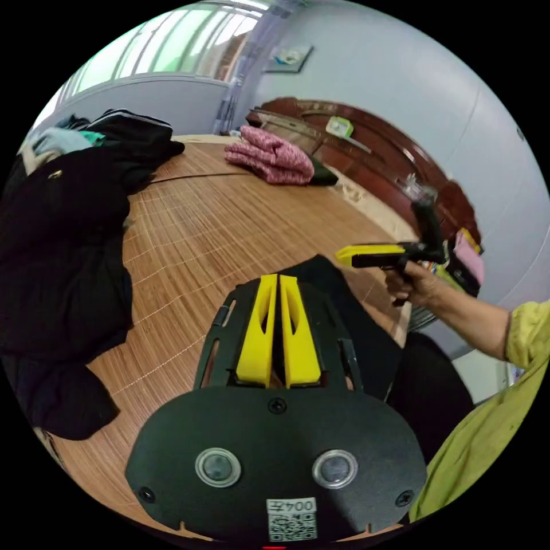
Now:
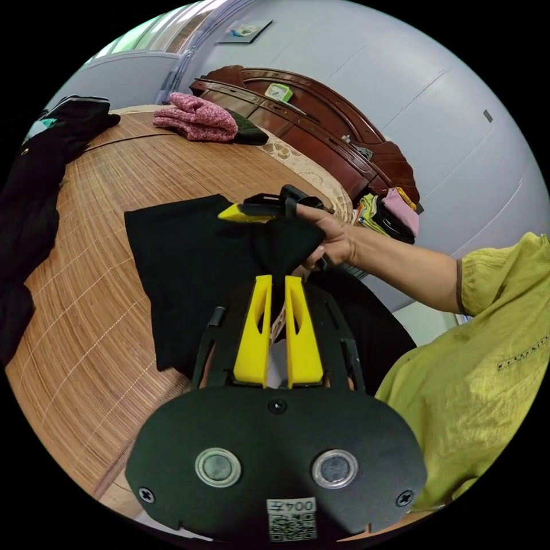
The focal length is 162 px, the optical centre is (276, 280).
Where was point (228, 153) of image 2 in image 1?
[310, 200]
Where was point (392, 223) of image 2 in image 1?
[462, 273]
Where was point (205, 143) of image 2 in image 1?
[285, 187]
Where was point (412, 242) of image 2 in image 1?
[476, 293]
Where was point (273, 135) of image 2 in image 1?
[342, 175]
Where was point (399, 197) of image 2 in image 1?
[466, 245]
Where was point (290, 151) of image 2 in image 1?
[361, 194]
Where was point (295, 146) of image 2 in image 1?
[365, 188]
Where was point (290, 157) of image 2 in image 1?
[361, 201]
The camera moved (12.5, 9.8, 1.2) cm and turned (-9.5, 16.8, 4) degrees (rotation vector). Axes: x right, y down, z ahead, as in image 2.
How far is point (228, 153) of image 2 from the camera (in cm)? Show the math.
Match in image 1: (310, 200)
Lens distortion: too large to triangulate
Depth: about 48.4 cm
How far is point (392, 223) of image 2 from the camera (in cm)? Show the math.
Match in image 1: (462, 273)
Lens distortion: too large to triangulate
Depth: about 60.5 cm
